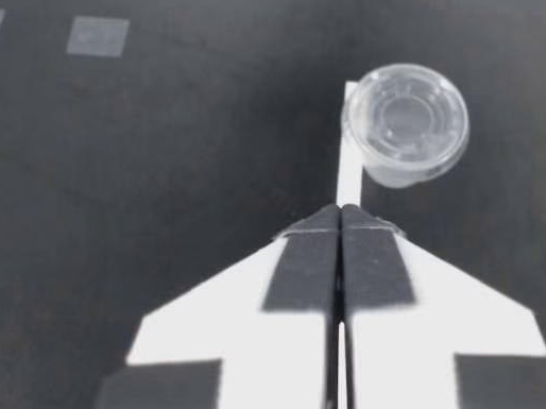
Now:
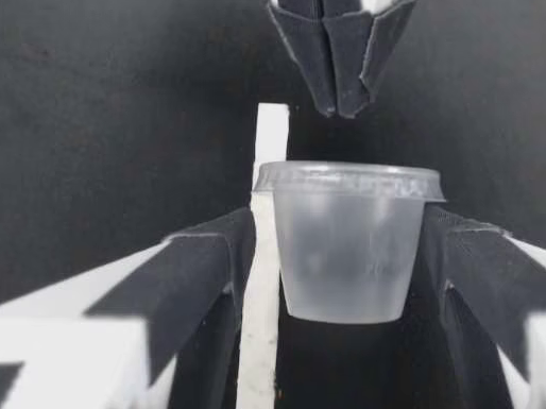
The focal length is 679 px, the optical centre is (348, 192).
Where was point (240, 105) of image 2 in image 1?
[336, 76]
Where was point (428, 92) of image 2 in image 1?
[464, 77]
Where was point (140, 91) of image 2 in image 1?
[269, 62]
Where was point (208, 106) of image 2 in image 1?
[315, 75]
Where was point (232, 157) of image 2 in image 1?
[330, 109]
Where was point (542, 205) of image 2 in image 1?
[537, 156]
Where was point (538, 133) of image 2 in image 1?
[537, 109]
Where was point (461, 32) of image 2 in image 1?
[489, 38]
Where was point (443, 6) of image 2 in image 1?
[477, 20]
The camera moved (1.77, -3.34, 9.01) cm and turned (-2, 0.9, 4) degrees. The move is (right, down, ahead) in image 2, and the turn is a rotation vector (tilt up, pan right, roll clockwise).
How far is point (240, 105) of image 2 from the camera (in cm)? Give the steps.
Match in image 1: (336, 76)
Lens distortion: small
Without the rotation = (336, 76) rotated by (2, -0.9, -4) degrees = (316, 53)
Disparity in x = 316 - 240 = 76 px
Pixels from centre = 316 - 348 = -32 px
Depth = (focal length × move right - pixels from centre × move ahead) / disparity = (679 × 1.77 - (-32) × 9.01) / 76 = (1201.83 - (-288.32)) / 76 = 1490.15 / 76 = 19.6 cm
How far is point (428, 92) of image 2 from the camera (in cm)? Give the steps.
Match in image 1: (464, 77)
Lens distortion: small
Without the rotation = (464, 77) rotated by (2, -0.9, -4) degrees = (445, 45)
Disparity in y = 45 - 92 = -47 px
Pixels from centre = 45 - 192 = -147 px
Depth = (focal length × move down - pixels from centre × move ahead) / disparity = (679 × (-3.34) - (-147) × 9.01) / (-47) = (-2267.86 - (-1324.47)) / (-47) = -943.39 / (-47) = 20.1 cm
